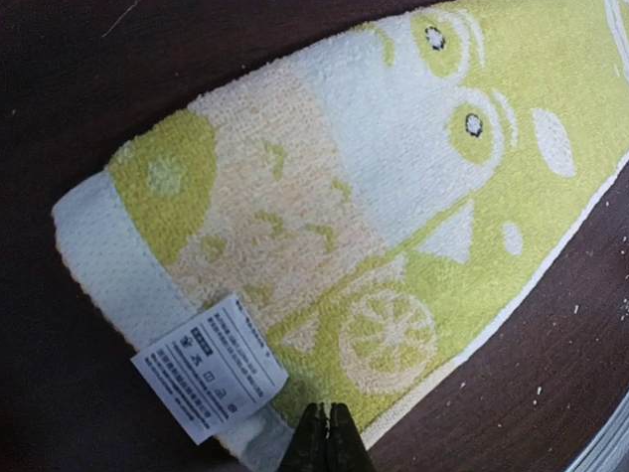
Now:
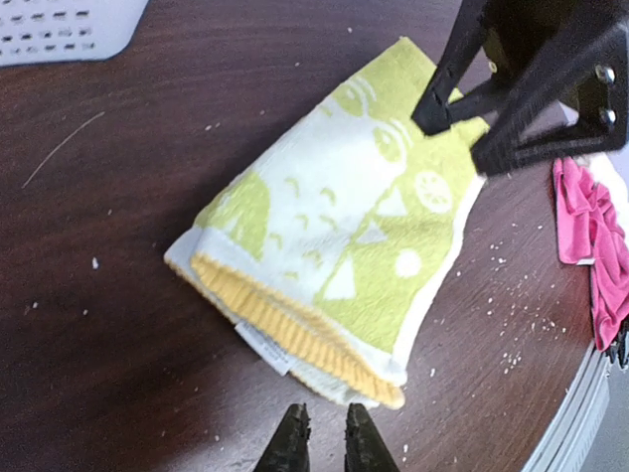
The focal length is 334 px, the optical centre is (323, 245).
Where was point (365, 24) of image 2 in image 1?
out of view
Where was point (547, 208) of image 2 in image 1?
out of view
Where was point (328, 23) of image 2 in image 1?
out of view
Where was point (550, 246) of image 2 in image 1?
out of view
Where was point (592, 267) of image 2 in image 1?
out of view
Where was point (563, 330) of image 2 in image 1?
out of view
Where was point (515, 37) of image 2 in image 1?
out of view
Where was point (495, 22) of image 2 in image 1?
out of view
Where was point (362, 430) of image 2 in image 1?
on the gripper
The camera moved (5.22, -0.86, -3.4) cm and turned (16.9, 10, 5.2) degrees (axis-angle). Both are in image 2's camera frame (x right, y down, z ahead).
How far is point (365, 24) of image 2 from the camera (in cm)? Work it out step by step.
Same point in image 1: out of view, so can't triangulate
Depth ≈ 25.1 cm
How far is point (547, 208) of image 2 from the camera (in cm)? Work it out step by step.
Same point in image 1: out of view, so can't triangulate
Depth ≈ 33.0 cm
